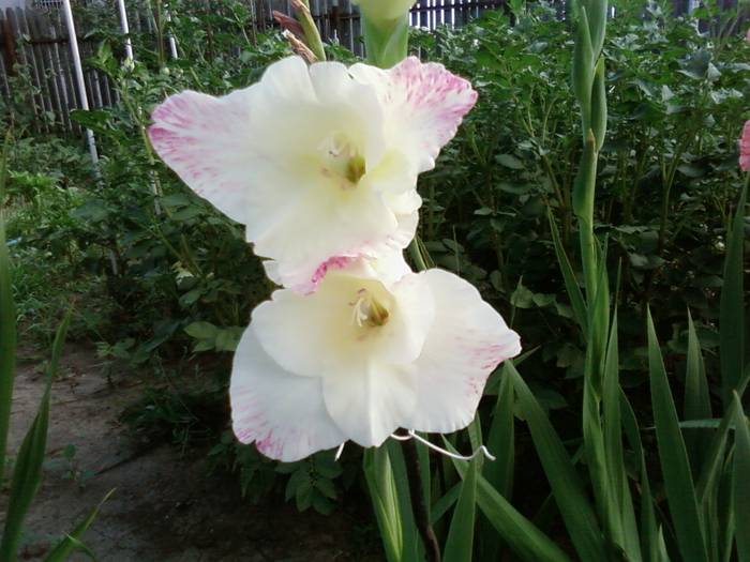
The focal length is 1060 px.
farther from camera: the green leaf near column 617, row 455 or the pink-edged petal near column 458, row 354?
the green leaf
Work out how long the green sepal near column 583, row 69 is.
approximately 5.3 centimeters
